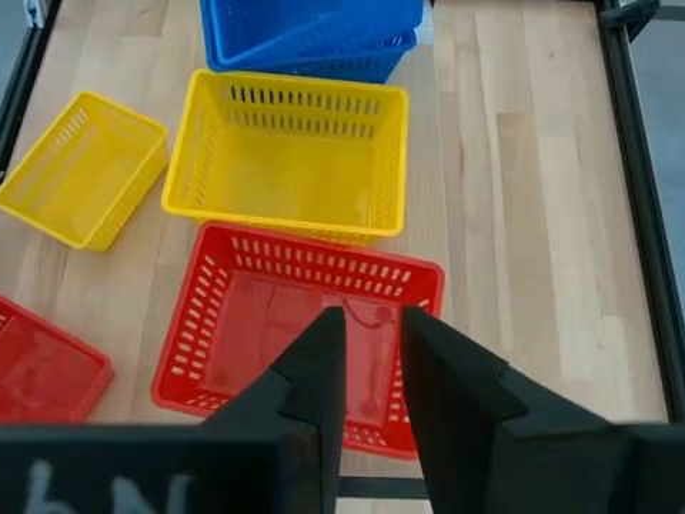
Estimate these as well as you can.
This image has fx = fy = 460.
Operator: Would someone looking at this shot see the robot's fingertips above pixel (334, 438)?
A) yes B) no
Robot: A)
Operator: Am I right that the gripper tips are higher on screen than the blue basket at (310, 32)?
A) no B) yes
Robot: A)
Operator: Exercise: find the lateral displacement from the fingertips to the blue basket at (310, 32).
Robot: left by 1.7 cm
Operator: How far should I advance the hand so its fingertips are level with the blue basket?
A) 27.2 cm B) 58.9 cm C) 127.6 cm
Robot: A)
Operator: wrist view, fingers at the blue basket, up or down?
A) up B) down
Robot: A)
